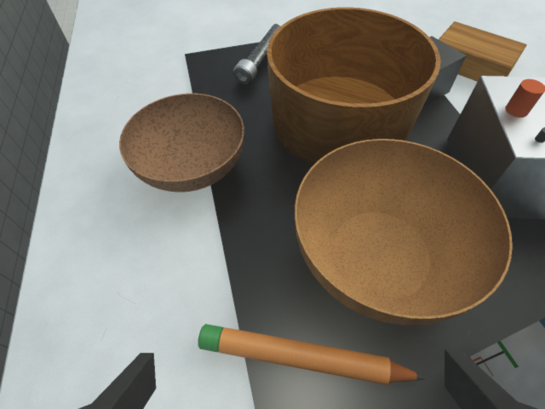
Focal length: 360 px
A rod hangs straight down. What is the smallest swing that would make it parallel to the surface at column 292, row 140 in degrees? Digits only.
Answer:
4
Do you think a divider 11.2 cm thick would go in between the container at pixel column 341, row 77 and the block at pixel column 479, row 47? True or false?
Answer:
false
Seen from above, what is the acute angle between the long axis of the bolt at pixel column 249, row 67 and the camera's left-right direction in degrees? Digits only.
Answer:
67
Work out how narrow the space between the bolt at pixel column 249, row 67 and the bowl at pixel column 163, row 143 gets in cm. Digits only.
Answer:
5.9
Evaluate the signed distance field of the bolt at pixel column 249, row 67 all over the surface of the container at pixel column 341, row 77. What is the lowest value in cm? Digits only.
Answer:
3.0
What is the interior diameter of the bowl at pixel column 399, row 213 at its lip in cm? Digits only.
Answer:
10.5
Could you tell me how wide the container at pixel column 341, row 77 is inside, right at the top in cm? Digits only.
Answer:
11.0
